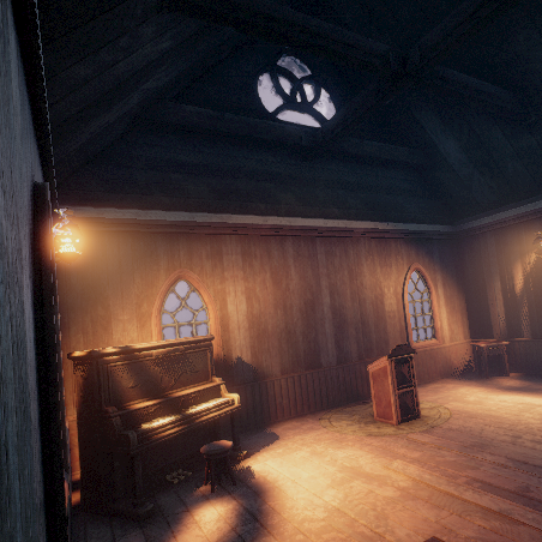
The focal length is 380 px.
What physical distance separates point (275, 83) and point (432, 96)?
141 inches

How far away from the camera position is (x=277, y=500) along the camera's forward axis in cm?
413

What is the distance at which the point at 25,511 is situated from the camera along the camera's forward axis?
1299mm

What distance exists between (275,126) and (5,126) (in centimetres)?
695

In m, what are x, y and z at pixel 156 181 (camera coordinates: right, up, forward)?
(-2.03, 1.60, 7.29)

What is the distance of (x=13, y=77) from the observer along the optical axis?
1930 millimetres

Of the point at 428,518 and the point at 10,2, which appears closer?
the point at 10,2

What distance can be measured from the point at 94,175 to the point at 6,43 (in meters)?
5.48

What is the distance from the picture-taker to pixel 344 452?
5.29 meters

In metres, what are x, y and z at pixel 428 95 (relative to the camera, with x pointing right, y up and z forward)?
(3.65, 4.01, 8.72)

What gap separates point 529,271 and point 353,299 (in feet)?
14.7

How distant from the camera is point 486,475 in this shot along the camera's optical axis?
399cm

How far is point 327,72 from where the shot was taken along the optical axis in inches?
376

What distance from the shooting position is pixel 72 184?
6.69 meters

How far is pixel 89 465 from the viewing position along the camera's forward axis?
4.58 metres

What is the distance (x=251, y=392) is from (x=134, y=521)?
3.35 meters

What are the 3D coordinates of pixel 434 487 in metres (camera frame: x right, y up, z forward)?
(1.78, -2.35, 3.89)

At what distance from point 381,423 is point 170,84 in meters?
6.84

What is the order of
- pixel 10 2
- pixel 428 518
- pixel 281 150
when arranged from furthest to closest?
pixel 281 150 > pixel 428 518 > pixel 10 2

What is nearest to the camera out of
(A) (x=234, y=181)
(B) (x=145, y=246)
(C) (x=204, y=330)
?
(B) (x=145, y=246)

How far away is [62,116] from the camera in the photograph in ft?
15.8

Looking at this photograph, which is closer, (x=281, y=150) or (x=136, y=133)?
(x=136, y=133)

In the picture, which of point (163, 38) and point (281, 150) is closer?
point (163, 38)
